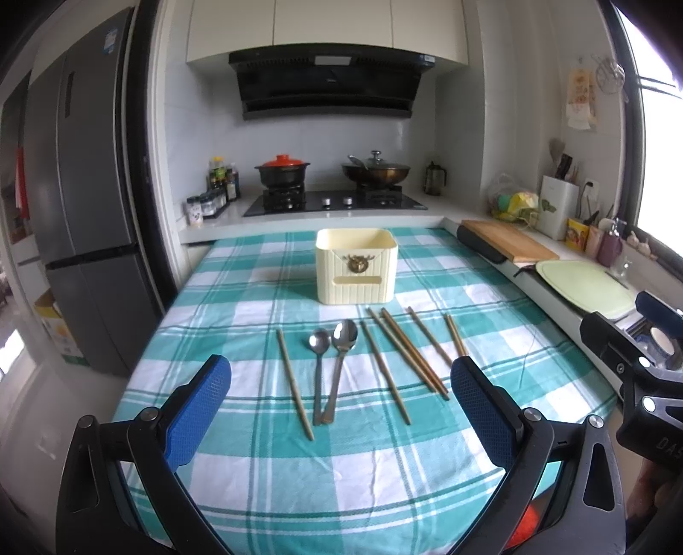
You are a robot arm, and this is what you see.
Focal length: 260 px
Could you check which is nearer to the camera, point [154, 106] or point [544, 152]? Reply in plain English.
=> Point [154, 106] and point [544, 152] differ in depth, and the closer of them is point [154, 106].
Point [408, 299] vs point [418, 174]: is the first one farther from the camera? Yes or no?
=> No
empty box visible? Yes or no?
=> Yes
